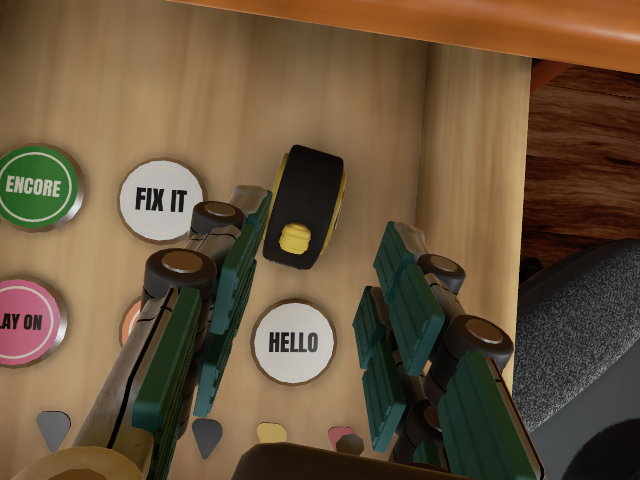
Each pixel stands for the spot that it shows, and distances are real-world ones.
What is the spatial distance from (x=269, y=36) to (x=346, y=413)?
0.26m

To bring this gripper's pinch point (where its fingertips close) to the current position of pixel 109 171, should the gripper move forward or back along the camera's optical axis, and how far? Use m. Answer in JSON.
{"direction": "forward", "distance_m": 0.136}

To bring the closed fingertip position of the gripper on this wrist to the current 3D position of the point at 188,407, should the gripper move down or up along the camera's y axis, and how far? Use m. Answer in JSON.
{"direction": "down", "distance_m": 0.025}

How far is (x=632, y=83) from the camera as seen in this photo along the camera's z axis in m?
1.00

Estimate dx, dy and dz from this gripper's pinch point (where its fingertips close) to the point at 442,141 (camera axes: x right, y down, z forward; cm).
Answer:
(7.8, -7.8, 12.3)

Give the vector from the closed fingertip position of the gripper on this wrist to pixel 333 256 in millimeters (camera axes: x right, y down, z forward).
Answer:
(11, -5, 150)

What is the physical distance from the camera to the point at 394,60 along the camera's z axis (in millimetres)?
313

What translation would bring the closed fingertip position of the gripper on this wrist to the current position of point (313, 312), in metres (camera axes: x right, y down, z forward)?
(-0.002, 0.031, 0.140)

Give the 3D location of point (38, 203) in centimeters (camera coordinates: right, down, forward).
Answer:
(-17.6, -2.3, 27.3)

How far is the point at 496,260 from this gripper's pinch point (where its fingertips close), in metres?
0.09

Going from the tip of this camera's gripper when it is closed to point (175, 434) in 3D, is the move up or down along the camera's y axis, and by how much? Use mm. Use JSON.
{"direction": "down", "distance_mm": 26}

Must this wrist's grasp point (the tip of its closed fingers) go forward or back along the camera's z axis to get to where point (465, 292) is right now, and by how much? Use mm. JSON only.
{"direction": "forward", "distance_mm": 71}

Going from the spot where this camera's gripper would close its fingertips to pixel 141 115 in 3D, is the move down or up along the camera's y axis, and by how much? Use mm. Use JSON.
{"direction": "up", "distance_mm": 99}

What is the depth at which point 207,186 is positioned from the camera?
0.958ft

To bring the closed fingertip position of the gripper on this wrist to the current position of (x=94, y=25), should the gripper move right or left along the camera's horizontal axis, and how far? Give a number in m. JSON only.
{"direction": "left", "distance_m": 0.148}

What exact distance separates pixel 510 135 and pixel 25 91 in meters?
0.29

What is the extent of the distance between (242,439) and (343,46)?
276mm

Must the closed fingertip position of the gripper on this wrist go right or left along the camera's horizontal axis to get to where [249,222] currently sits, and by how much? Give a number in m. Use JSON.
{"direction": "left", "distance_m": 0.019}

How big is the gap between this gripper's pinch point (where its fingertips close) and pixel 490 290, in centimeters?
9.1

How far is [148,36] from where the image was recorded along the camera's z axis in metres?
0.29
